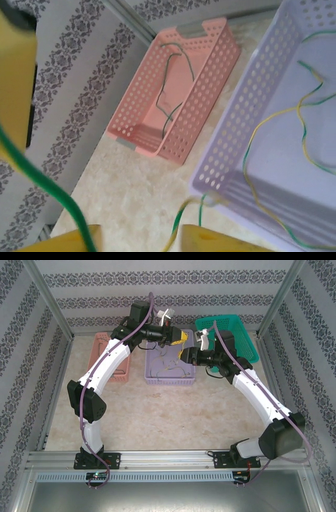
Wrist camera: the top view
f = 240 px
<question>State the distance between the gripper fingertips and the pink basket seen at (201,106).
a) 402 mm b) 851 mm c) 90 mm d) 190 mm</question>
<answer>a</answer>
